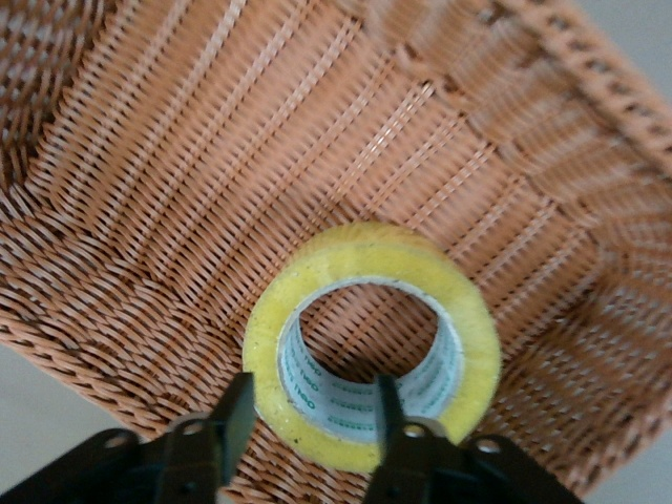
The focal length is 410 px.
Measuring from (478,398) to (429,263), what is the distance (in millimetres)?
67

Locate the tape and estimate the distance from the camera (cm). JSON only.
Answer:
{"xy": [366, 246], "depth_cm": 16.7}

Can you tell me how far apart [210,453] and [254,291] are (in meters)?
0.13

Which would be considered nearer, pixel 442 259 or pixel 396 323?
pixel 442 259

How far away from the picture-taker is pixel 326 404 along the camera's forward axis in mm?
209

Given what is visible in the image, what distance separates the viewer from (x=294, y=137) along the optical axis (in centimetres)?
20.7

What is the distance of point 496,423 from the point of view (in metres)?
0.22

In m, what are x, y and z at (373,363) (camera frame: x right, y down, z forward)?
(0.020, 0.064, 0.241)

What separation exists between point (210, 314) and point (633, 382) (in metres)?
0.22

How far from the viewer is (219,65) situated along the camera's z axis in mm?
199

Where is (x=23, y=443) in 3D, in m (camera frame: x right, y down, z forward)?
(-0.210, 0.125, 0.269)

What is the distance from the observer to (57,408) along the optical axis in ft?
0.86

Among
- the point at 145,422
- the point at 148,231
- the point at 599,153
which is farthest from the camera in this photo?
the point at 148,231

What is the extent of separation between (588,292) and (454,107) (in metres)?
0.12

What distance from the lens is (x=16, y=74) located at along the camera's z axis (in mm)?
183

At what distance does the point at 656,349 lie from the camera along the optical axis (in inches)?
7.22

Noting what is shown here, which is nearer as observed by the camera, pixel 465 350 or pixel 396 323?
pixel 465 350

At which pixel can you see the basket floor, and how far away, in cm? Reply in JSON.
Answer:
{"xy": [210, 156], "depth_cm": 21.1}

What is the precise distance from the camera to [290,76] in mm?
199
